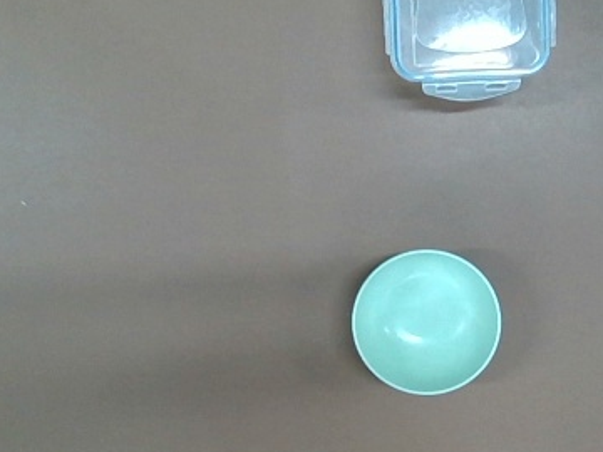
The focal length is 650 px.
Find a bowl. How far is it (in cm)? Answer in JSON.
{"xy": [426, 322], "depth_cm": 63.1}
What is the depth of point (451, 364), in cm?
62.4
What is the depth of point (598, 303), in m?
0.63
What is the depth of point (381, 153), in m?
0.61
